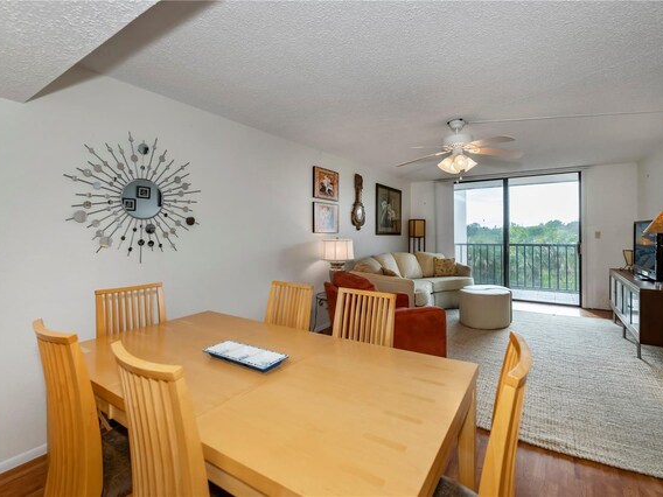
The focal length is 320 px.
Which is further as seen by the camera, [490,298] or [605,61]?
[490,298]

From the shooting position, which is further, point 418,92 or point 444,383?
point 418,92

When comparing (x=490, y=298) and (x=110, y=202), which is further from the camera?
(x=490, y=298)

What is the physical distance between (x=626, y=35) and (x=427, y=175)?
4.20 metres

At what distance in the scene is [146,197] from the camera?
244 cm

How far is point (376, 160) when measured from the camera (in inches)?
184

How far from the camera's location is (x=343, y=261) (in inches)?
166

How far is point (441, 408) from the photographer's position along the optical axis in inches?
40.0

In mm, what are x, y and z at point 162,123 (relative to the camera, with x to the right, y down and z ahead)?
(-1308, -978, 2557)

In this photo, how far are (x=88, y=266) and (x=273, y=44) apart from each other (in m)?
1.82

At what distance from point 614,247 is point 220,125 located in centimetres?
602

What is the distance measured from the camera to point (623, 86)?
225 centimetres

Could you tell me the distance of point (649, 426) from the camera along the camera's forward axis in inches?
79.8

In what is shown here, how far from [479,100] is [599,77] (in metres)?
0.75

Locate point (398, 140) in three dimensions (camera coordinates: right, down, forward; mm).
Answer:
(771, -1227, 3636)

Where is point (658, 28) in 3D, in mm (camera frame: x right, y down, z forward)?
(1701, -1141, 1612)

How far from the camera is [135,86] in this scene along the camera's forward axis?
2.39 m

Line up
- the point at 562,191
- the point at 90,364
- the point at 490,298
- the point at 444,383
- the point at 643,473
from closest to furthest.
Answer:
the point at 444,383, the point at 90,364, the point at 643,473, the point at 490,298, the point at 562,191

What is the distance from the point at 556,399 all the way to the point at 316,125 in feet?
10.2

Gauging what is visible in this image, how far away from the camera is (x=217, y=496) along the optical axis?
105 centimetres

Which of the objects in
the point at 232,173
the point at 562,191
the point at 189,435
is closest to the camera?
the point at 189,435

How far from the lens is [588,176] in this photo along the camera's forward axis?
201 inches

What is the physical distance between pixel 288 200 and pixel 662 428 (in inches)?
140
